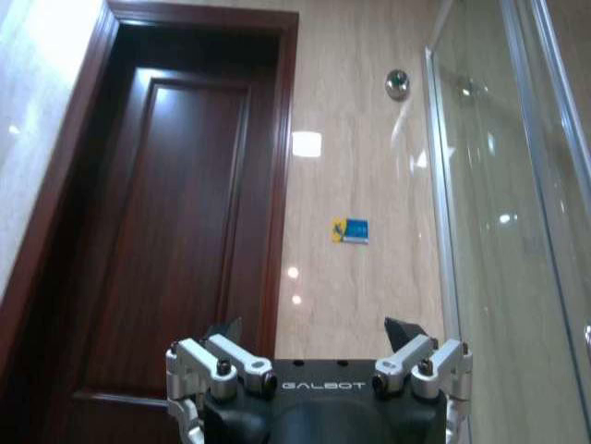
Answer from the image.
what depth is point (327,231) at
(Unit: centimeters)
Depth: 93.8cm.
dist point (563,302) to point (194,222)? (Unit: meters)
Looks like 0.993m.
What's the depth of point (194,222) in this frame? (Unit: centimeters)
Roughly 105.5cm from the viewpoint.
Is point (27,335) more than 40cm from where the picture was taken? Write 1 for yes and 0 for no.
1
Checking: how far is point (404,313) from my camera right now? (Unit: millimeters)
Estimated at 852mm.
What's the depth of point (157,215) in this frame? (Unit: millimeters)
I'd say 1063mm.
